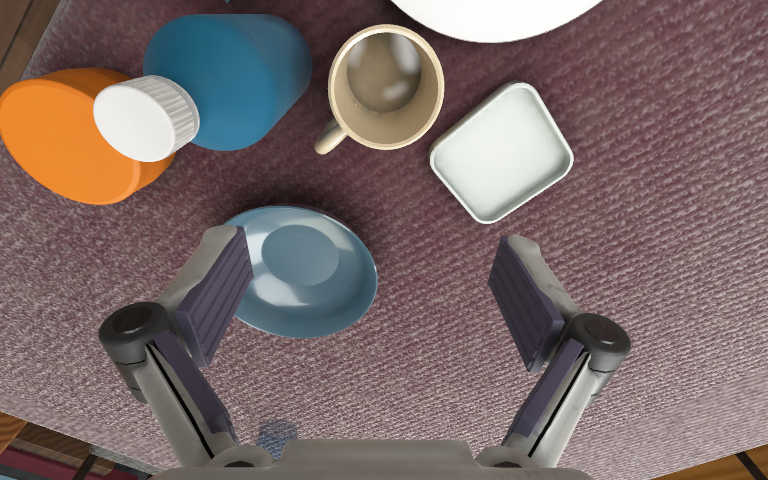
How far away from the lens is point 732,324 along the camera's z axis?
1.597 ft

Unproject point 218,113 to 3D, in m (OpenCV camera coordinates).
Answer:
(-0.077, -0.059, 0.160)

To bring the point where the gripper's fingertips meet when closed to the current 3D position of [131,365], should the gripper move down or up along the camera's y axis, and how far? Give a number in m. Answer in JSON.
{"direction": "down", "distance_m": 0.025}

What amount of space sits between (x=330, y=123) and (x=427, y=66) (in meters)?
0.09

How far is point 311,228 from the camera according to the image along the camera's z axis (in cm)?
37.7

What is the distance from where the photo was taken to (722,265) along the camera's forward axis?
426 mm

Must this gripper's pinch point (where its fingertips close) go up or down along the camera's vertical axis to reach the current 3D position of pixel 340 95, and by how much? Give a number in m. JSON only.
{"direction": "up", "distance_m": 0.111}

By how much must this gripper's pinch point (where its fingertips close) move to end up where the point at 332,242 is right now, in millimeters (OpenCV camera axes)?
(-54, -3, 252)

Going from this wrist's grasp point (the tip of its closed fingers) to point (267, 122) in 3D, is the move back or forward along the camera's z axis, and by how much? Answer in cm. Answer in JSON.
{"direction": "forward", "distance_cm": 5.4}

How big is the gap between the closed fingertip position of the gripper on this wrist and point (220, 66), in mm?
114

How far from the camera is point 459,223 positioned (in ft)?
1.26

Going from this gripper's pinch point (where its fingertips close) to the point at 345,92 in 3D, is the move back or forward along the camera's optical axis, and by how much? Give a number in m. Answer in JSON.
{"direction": "forward", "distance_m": 0.137}

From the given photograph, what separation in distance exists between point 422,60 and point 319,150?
109 mm

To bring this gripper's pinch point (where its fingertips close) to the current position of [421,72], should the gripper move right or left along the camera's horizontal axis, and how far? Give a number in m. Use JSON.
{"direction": "right", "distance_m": 0.036}

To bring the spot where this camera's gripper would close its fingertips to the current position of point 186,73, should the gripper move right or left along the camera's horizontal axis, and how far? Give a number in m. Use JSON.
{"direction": "left", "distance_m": 0.082}

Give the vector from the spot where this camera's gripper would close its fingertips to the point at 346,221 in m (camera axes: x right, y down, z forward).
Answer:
(-0.038, -0.027, 0.244)

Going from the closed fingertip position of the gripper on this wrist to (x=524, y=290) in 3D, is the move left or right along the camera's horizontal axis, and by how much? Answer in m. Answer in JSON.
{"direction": "right", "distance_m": 0.050}

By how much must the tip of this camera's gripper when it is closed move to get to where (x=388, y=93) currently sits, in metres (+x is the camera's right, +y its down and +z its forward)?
(0.008, -0.136, 0.167)

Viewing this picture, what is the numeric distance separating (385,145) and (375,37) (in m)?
0.10

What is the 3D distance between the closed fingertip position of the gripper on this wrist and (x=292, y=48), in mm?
179
